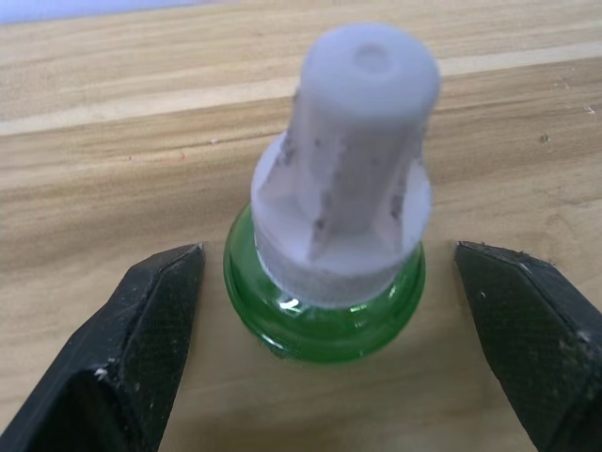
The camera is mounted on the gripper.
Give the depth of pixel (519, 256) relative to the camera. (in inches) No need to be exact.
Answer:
3in
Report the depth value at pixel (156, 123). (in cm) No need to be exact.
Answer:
13cm
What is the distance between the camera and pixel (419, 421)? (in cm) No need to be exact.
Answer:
8cm
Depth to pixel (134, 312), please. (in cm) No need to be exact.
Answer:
6cm
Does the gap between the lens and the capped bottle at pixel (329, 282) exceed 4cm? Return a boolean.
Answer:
true
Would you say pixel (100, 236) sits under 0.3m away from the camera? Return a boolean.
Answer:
true
